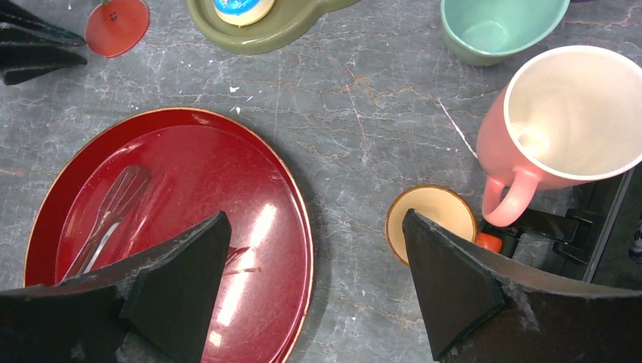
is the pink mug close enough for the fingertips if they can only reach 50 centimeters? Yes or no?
Yes.

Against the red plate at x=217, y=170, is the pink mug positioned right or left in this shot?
right

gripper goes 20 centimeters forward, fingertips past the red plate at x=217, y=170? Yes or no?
Yes.

